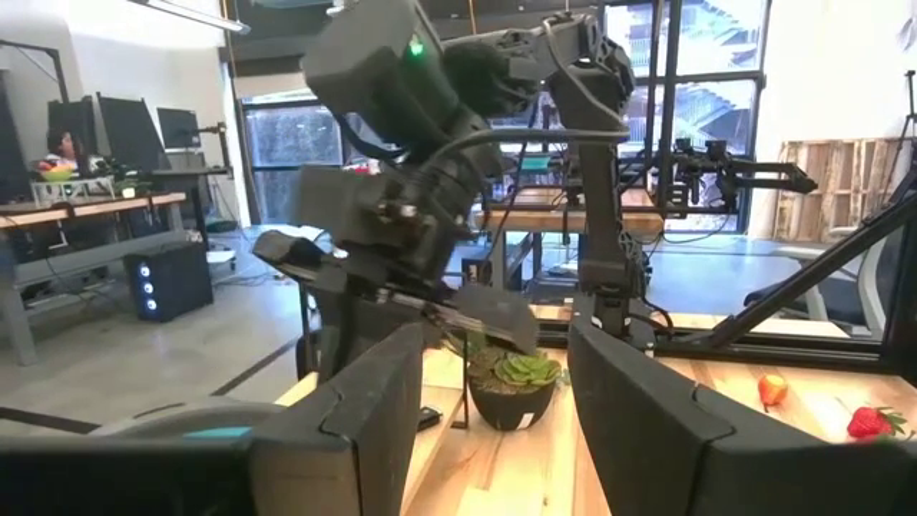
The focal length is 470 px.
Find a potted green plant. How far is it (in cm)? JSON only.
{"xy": [513, 379], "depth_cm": 50.3}
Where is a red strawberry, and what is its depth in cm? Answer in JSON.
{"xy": [874, 422], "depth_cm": 46.6}
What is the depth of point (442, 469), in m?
0.461
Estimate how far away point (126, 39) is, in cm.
397.8
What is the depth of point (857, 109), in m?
3.366
